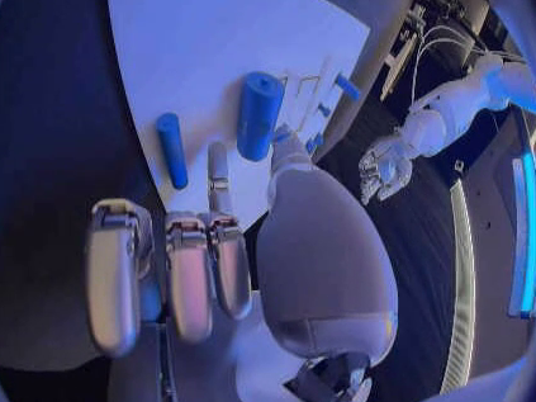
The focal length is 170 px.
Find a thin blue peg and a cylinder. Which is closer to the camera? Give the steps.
Thin blue peg: at (172, 149), depth ≈ 10.0 cm
Cylinder: at (257, 116), depth ≈ 12.4 cm
Depths: 10.0 < 12.4
Closer: thin blue peg
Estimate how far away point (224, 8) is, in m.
0.079
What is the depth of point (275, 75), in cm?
14.8
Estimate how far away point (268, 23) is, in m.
0.105
